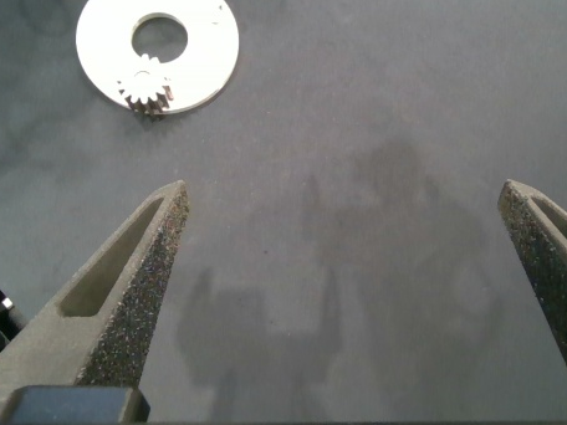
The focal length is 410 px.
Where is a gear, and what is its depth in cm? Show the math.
Location: (144, 88)
Opposite edges: (135, 69), (158, 115)
Apparent span = √((158 - 135)² + (115 - 69)²) = 51 px
True span ≈ 4.3 cm
Depth = focal length · true span / apparent span = 410 · 4.3 / 51 = 34.6 cm
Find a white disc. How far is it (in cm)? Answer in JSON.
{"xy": [199, 63], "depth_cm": 35.7}
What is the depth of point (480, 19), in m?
0.413
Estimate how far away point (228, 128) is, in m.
0.358
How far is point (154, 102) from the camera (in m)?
0.338
